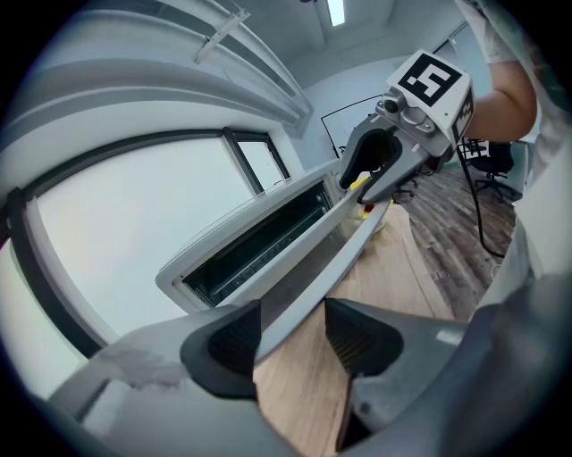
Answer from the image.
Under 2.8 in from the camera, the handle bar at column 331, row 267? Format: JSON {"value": false}
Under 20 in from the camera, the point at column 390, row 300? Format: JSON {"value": true}
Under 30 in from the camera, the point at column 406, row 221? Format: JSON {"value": true}
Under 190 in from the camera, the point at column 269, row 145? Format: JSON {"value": true}
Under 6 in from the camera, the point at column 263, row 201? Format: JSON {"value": false}
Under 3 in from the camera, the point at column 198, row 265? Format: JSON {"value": false}
